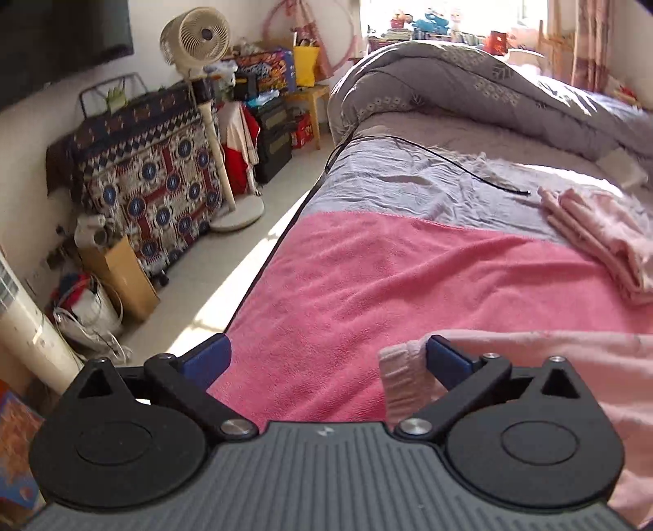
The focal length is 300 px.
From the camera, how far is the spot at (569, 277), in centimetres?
That's 28.8 cm.
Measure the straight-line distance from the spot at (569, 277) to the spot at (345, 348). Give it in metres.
About 0.294 m.
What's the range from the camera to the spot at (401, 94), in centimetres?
Approximately 76.1 cm.
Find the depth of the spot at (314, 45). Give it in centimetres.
The spot at (314, 45) sits about 181.1 cm away.
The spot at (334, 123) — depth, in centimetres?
The camera is 94.0 cm from the spot at (334, 123).
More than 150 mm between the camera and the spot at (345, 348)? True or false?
True.
